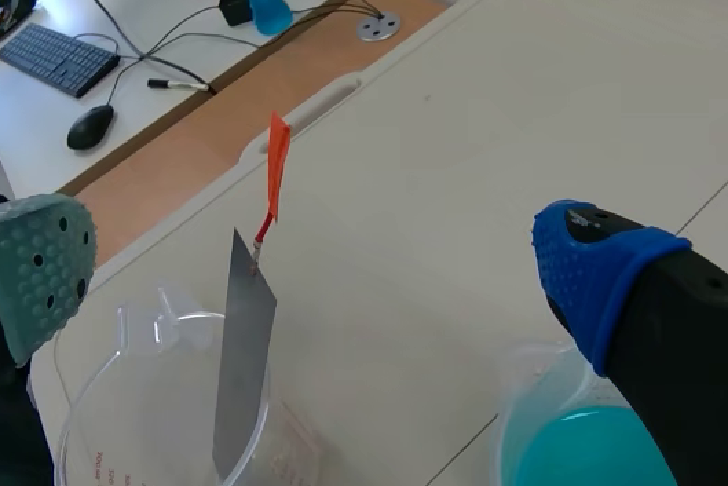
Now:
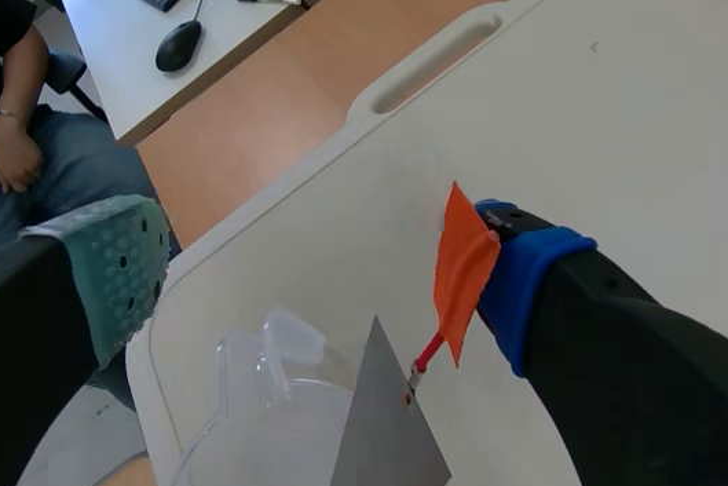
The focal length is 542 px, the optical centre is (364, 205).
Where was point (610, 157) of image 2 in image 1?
[439, 172]
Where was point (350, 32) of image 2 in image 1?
[252, 112]
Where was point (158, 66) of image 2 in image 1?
[69, 145]
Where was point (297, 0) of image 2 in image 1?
[205, 86]
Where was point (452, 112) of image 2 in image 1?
[322, 148]
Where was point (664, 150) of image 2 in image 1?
[476, 164]
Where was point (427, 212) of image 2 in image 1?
[301, 223]
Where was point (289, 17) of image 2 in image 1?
[197, 101]
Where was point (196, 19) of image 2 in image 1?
[108, 104]
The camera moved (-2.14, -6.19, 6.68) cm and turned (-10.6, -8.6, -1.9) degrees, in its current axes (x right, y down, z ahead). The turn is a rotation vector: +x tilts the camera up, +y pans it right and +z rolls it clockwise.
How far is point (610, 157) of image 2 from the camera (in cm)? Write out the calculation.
Match in image 1: (439, 172)
Lens distortion: small
With the camera's turn undone = (439, 172) rotated by (10.6, 8.6, 1.9) degrees = (531, 70)
Parallax in y = 70 - 157 = -87 px
Pixels from centre = 70 - 205 = -135 px
Depth = (focal length * move down - pixels from centre * move ahead) / parallax = (542 * (-6.19) - (-135) * 6.68) / (-87) = (-3354.98 - (-901.8)) / (-87) = -2453.18 / (-87) = 28.2 cm
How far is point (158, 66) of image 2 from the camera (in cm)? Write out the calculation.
Match in image 1: (69, 145)
Lens distortion: small
With the camera's turn undone = (69, 145) rotated by (10.6, 8.6, 1.9) degrees = (162, 39)
Parallax in y = 39 - 66 = -27 px
Pixels from centre = 39 - 205 = -166 px
Depth = (focal length * move down - pixels from centre * move ahead) / parallax = (542 * (-6.19) - (-166) * 6.68) / (-27) = (-3354.98 - (-1108.88)) / (-27) = -2246.1 / (-27) = 83.2 cm
